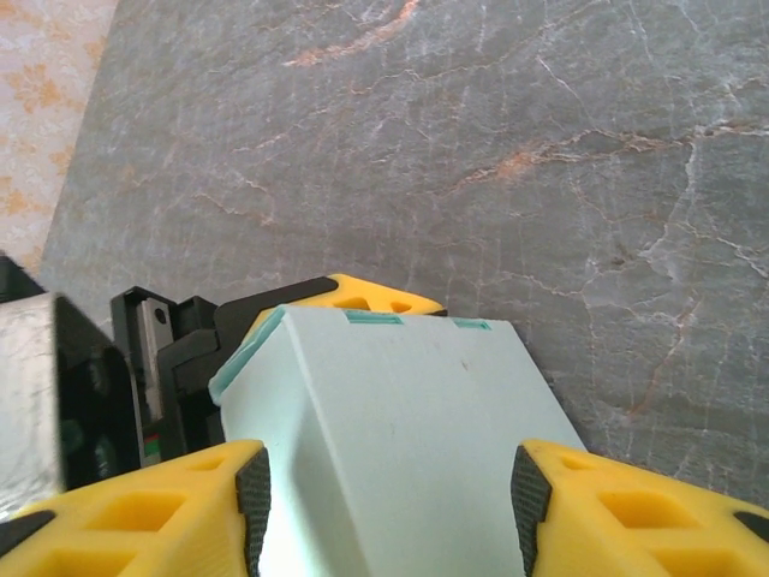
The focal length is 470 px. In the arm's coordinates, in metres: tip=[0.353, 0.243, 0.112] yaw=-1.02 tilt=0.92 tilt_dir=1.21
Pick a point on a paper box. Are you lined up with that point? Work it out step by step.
Paper box: at (397, 385)
Where the gripper would land if lowered straight down: (441, 452)
Gap right in the image ~ -0.013 m
Gap up in the image ~ 0.015 m
Image right, in the arm's axes = (cos(yaw), sin(yaw)) = (cos(-1.02), sin(-1.02)) = (0.523, -0.852)
Image up, in the arm's axes = (-sin(yaw), cos(yaw)) = (0.852, 0.523)
Move = gap right * image right + gap up * image up = -0.013 * (0.523, -0.852) + 0.015 * (0.852, 0.523) = (0.006, 0.019) m
New position = tip + move = (0.353, 0.243) + (0.006, 0.019) = (0.359, 0.262) m
Length of the move = sqrt(0.006**2 + 0.019**2) = 0.01992 m
Lined up (within 0.02 m)? 0.01992 < 0.02, so yes
